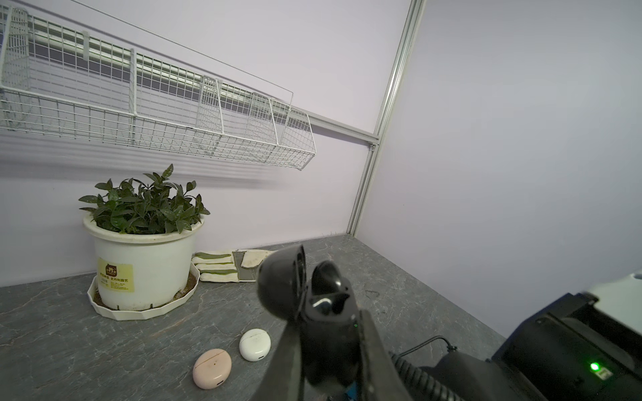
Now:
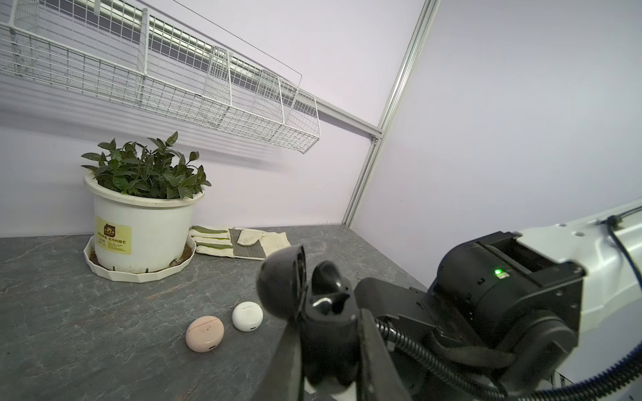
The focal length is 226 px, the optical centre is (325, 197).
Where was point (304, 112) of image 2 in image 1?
[298, 128]
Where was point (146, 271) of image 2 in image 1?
[151, 306]
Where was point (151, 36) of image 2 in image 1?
[141, 73]
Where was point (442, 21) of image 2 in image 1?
[428, 23]
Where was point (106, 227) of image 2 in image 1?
[108, 267]
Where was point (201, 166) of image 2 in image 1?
[198, 196]
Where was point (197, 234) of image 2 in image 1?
[201, 261]
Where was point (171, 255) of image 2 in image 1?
[174, 288]
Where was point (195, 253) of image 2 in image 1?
[199, 281]
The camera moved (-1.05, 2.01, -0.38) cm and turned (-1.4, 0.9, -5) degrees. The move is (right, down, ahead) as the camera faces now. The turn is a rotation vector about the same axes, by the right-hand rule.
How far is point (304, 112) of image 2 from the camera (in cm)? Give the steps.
Same point in image 1: (298, 128)
Lens distortion: small
With the camera's turn undone = (298, 128) rotated by (1.4, -0.9, 5) degrees = (301, 120)
Parallax in y = 120 − 112 = 8 px, too small to triangulate
Depth ≈ 66.7 cm
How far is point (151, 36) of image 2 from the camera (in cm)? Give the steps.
Same point in image 1: (141, 73)
Lens distortion: small, but non-square pixels can throw off triangulation
Depth ≈ 39.2 cm
